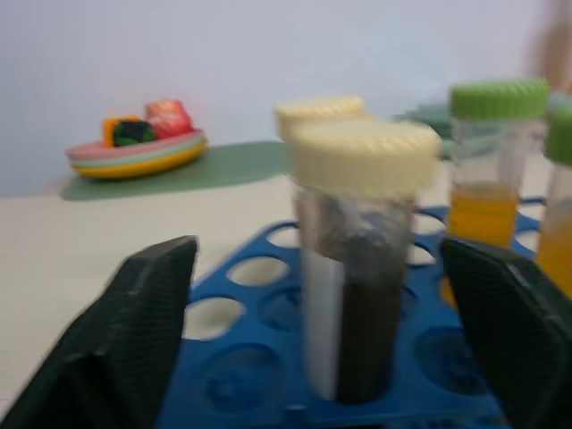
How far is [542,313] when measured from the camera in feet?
0.200

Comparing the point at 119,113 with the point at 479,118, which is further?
the point at 119,113

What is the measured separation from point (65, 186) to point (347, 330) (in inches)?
21.24

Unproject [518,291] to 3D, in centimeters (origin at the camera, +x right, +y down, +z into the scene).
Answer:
(4.3, 1.4, 6.6)

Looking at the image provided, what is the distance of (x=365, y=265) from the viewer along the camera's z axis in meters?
0.076

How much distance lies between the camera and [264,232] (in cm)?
19.6

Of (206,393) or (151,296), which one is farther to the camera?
(206,393)

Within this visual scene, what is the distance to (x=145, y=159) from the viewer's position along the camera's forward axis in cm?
45.0

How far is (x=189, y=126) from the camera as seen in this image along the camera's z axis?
1.798ft

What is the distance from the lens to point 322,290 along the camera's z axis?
3.22 inches

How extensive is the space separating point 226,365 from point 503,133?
0.126 meters

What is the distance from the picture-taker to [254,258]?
0.581ft

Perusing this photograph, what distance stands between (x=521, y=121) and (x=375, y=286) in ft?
0.302

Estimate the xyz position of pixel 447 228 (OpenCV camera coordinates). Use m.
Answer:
(0.074, 0.006, 0.163)

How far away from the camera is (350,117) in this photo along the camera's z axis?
0.452 feet

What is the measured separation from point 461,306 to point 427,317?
33mm

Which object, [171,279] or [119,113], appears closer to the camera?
[171,279]

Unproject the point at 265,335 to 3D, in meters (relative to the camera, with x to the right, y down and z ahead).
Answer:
(-0.007, 0.041, 0.122)

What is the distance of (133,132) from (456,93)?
1.467 ft

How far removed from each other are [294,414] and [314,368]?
0.039 ft

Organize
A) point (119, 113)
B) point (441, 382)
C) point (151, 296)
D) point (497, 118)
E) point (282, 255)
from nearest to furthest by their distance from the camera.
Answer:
point (151, 296) < point (441, 382) < point (497, 118) < point (282, 255) < point (119, 113)

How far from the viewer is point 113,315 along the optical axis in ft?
0.199

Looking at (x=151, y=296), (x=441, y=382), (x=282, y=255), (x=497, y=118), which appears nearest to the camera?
(x=151, y=296)
